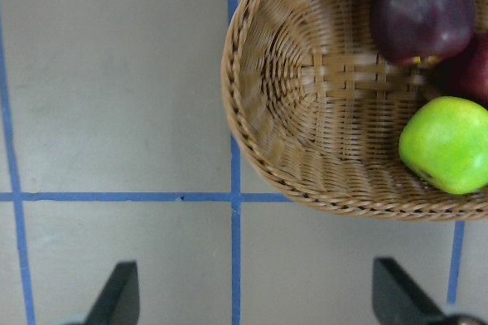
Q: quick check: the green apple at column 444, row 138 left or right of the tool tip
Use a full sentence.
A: Aligning the TCP with the green apple at column 444, row 138 requires a shift to the right.
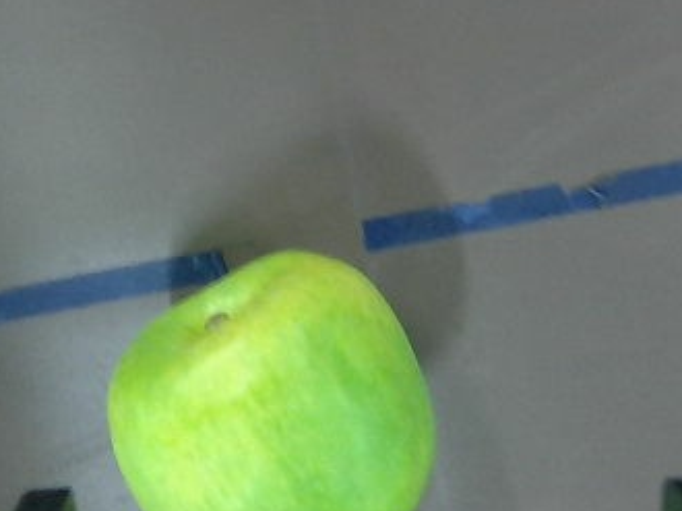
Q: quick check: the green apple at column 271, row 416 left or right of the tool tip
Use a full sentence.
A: Aligning the TCP with the green apple at column 271, row 416 requires a shift to the left.
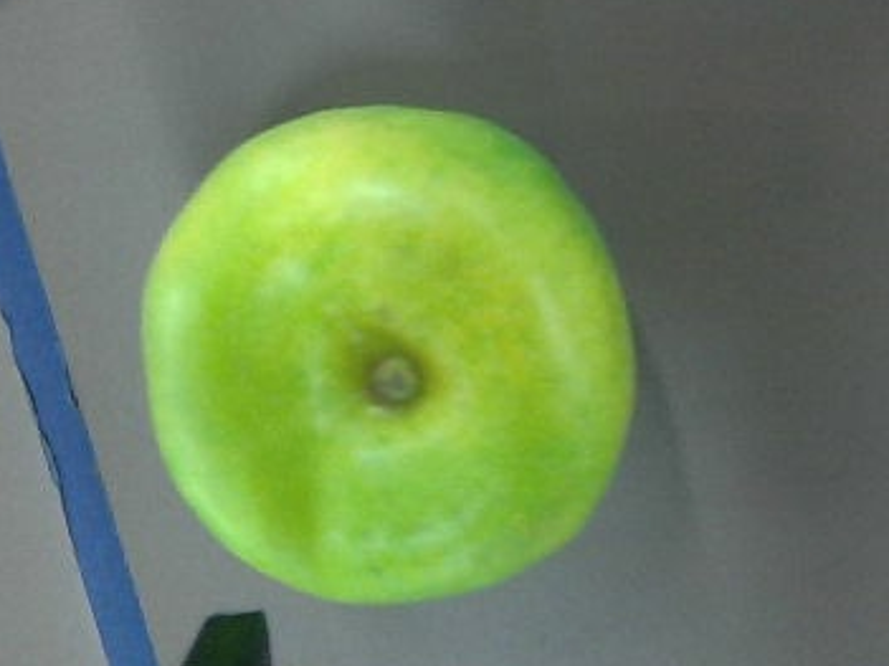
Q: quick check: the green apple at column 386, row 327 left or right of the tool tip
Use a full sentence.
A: Aligning the TCP with the green apple at column 386, row 327 requires a shift to the left.
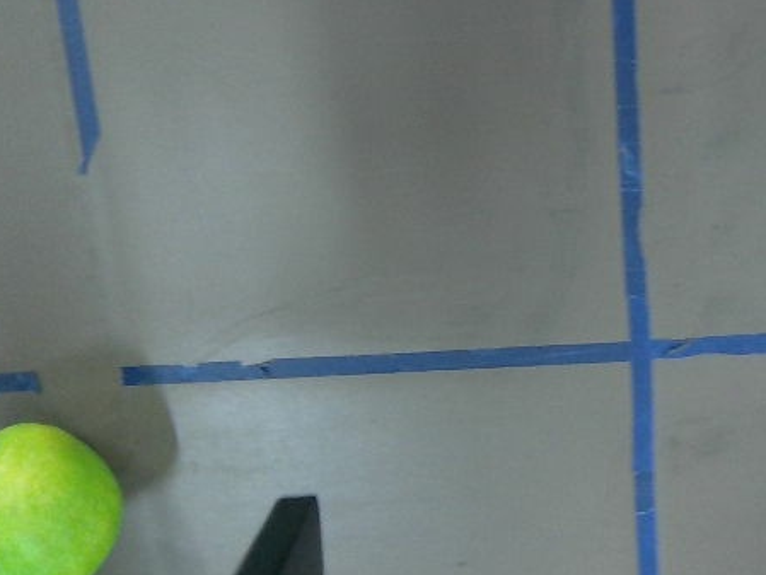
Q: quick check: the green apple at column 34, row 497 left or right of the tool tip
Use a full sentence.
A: Aligning the TCP with the green apple at column 34, row 497 requires a shift to the left.
